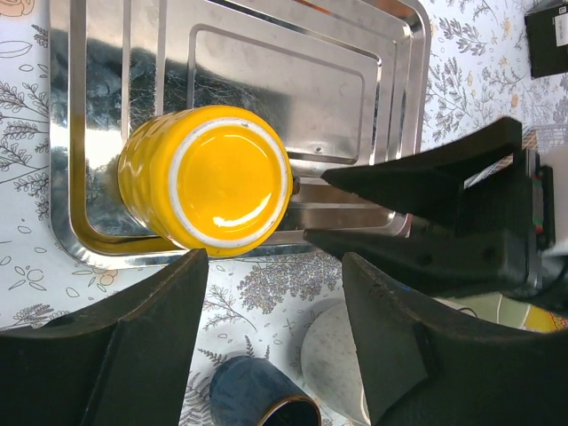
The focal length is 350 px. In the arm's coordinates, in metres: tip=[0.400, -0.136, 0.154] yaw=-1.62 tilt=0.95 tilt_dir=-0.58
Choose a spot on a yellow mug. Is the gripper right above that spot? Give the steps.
Yellow mug: at (206, 173)
Going straight down, the gripper lands at: (226, 243)
Offset right in the picture: about -0.010 m
Offset up in the picture: about 0.037 m
Picture right, in the arm's axes = (cos(yaw), sin(yaw)) = (cos(-1.62), sin(-1.62)) = (-0.049, -0.999)
Picture up, in the arm's axes = (-sin(yaw), cos(yaw)) = (0.999, -0.049)
Move = offset right * picture right + offset up * picture up = -0.010 * (-0.049, -0.999) + 0.037 * (0.999, -0.049) = (0.037, 0.008) m
New position = tip + move = (0.400, -0.136) + (0.037, 0.008) = (0.437, -0.128) m
Distance to move = sqrt(0.037^2 + 0.008^2) = 0.038 m
Lined up (within 0.02 m)? 0.038 >= 0.02, so no
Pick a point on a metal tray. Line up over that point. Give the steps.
Metal tray: at (330, 70)
Going straight down, the gripper lands at: (226, 243)
Offset right in the picture: about 0.148 m
Offset up in the picture: about 0.134 m
Picture right, in the arm's axes = (cos(yaw), sin(yaw)) = (cos(-1.62), sin(-1.62)) = (-0.049, -0.999)
Picture up, in the arm's axes = (-sin(yaw), cos(yaw)) = (0.999, -0.049)
Move = offset right * picture right + offset up * picture up = 0.148 * (-0.049, -0.999) + 0.134 * (0.999, -0.049) = (0.127, -0.154) m
New position = tip + move = (0.400, -0.136) + (0.127, -0.154) = (0.527, -0.290) m
Distance to move = sqrt(0.127^2 + (-0.154)^2) = 0.200 m
Lined up before moving (within 0.02 m)? 0.200 >= 0.02, so no
